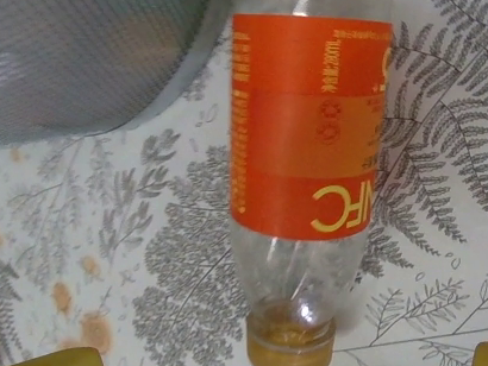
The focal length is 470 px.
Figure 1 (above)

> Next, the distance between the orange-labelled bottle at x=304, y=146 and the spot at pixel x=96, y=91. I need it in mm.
103
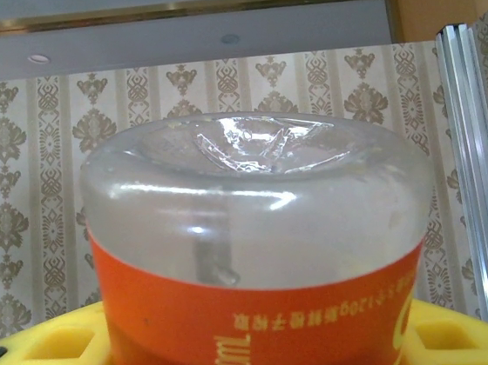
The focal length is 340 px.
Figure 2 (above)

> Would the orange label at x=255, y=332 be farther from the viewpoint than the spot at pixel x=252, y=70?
no
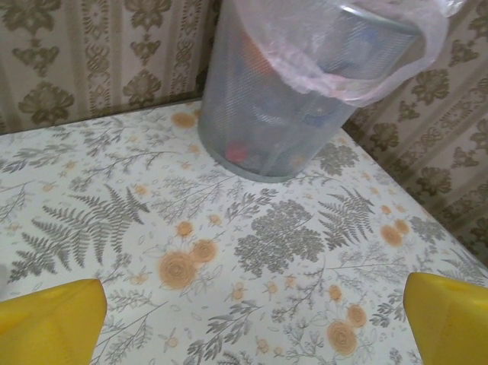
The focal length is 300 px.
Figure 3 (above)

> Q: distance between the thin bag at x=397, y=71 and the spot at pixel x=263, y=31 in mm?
157
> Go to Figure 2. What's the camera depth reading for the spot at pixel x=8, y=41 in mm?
2263
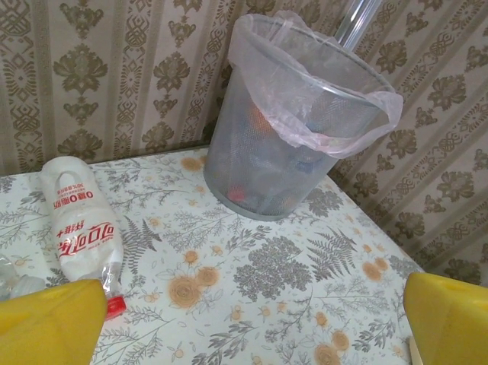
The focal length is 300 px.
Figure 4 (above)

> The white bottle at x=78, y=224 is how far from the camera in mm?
367
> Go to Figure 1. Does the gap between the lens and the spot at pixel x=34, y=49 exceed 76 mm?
yes
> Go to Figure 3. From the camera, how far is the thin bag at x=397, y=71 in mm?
326
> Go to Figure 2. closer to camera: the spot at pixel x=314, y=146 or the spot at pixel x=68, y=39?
spot at pixel x=314, y=146
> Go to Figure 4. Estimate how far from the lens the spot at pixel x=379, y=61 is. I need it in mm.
674
